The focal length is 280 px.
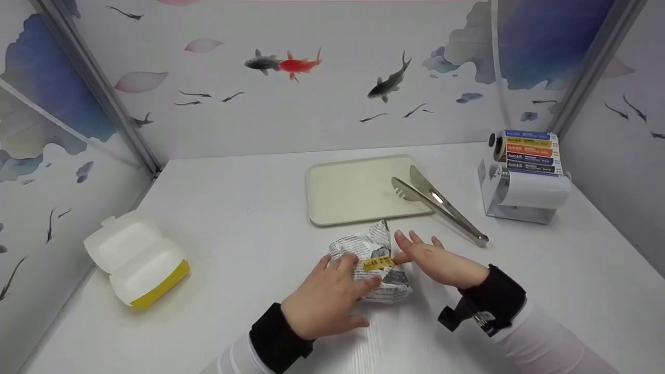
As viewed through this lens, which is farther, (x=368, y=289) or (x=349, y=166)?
(x=349, y=166)

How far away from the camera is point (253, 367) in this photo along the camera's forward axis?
13.22 inches

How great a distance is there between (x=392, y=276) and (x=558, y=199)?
36.4 centimetres

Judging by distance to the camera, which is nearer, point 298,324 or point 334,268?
point 298,324

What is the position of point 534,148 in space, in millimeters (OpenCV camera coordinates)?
(445, -82, 592)

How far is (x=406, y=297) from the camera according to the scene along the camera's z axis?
477mm

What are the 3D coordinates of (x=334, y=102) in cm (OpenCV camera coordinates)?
(1.8, -22.8, 74.7)

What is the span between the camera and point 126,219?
25.70 inches

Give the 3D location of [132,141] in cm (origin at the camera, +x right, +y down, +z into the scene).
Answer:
(-55.7, -12.7, 78.7)

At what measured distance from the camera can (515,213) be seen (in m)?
0.615

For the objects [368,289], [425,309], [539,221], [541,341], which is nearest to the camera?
[541,341]

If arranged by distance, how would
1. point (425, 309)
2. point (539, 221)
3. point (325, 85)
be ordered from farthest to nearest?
point (325, 85) > point (539, 221) > point (425, 309)

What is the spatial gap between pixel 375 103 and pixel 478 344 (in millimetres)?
582

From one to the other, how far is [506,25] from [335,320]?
28.25 inches

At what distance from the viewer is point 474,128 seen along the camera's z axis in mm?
798

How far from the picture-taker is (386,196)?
682mm

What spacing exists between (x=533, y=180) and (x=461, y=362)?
0.361 meters

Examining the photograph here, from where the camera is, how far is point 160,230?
61.7cm

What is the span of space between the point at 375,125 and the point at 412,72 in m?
0.165

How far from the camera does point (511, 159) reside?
588 mm

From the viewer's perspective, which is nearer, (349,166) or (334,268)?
(334,268)

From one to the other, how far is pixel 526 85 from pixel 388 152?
38.4 centimetres

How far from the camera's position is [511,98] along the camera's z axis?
0.738m
